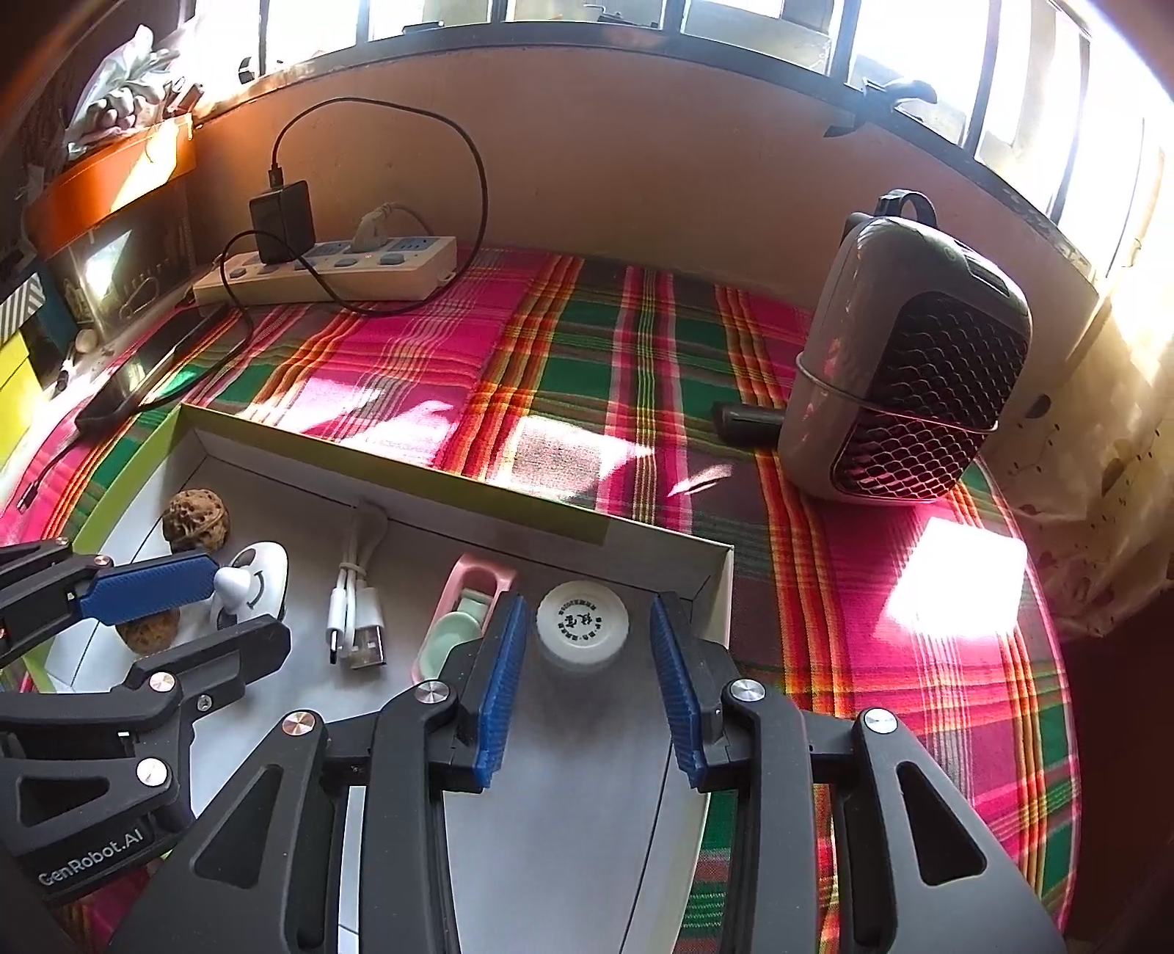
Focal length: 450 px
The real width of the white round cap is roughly 26 mm.
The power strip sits 265 mm from the camera.
